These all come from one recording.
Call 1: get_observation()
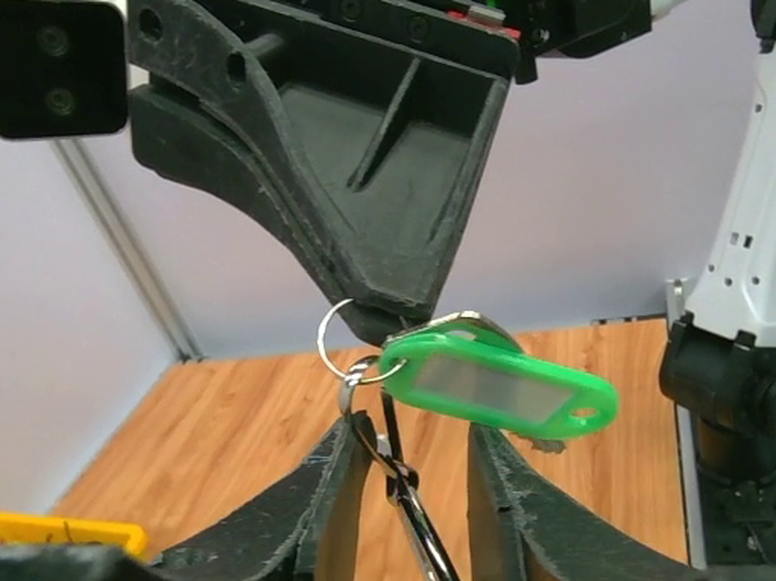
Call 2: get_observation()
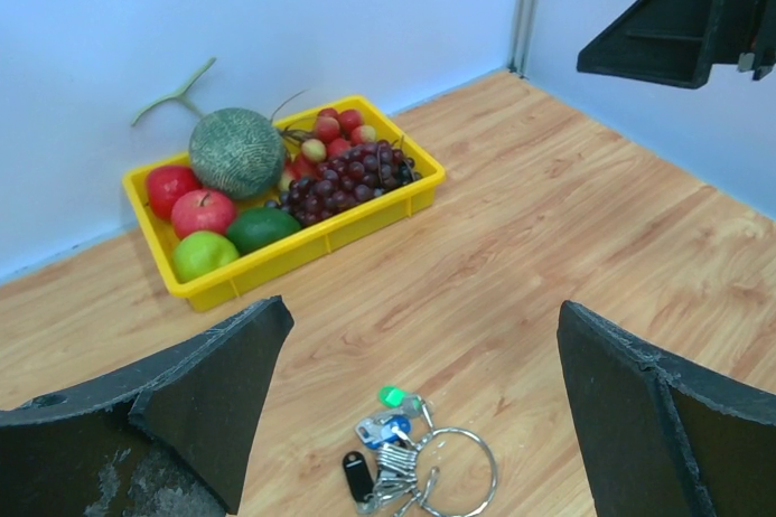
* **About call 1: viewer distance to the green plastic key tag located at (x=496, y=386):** 12.1 cm.
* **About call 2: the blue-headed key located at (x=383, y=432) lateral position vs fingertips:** 3.7 cm left.
